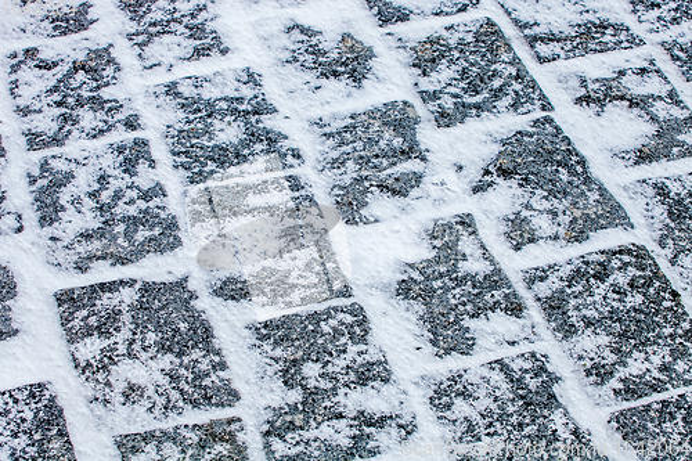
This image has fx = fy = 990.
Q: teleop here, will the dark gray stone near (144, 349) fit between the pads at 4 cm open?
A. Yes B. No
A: B
